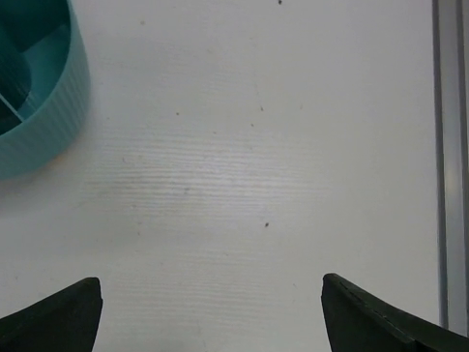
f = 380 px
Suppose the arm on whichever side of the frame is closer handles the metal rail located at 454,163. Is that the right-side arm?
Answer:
Yes.
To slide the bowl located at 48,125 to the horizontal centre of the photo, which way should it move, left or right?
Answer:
Right.
